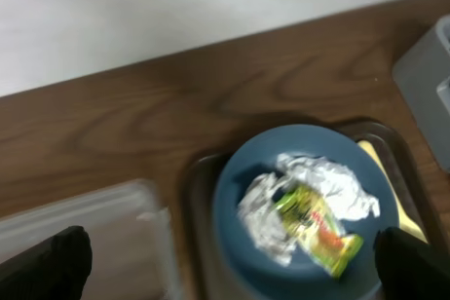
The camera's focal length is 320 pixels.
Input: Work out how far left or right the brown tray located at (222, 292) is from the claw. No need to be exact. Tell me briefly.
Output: It's 11 mm to the left.
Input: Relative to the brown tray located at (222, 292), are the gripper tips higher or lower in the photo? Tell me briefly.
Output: In the photo, the gripper tips appear higher than the brown tray located at (222, 292).
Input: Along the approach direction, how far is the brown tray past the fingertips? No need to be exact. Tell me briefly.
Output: Around 171 mm forward.
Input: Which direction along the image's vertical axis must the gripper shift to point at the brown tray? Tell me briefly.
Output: The answer is down.
